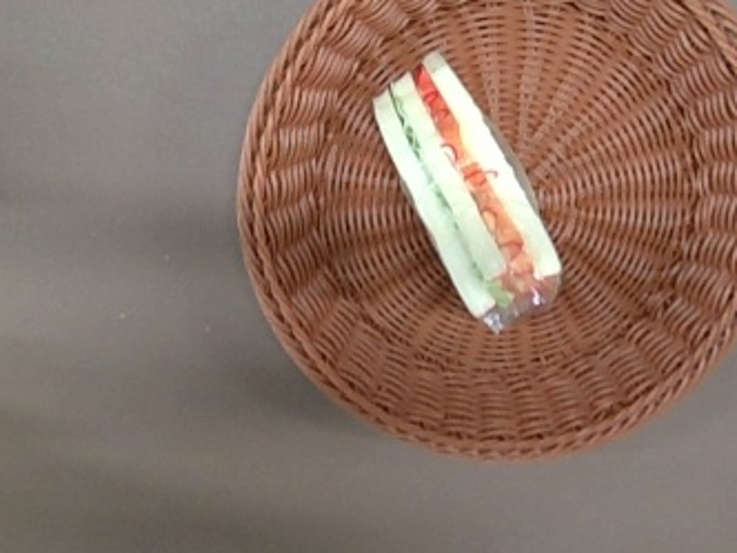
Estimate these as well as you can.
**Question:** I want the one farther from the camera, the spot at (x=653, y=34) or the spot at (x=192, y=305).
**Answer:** the spot at (x=192, y=305)

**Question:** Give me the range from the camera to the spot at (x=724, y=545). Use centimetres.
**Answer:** about 56.3 cm

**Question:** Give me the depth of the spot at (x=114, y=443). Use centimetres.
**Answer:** about 56.8 cm

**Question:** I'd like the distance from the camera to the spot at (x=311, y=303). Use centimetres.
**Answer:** about 50.0 cm

